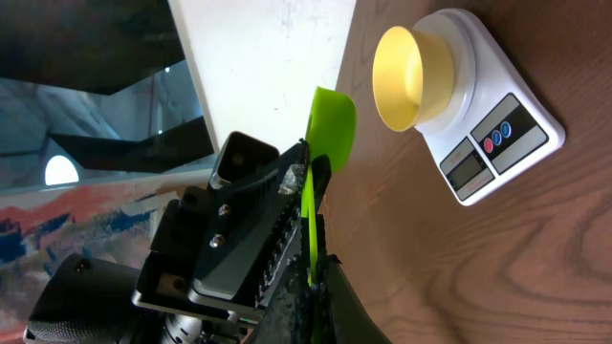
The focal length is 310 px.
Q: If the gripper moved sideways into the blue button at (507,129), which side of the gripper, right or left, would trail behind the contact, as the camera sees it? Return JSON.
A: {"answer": "left"}
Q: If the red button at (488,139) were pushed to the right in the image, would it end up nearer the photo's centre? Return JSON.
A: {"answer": "no"}
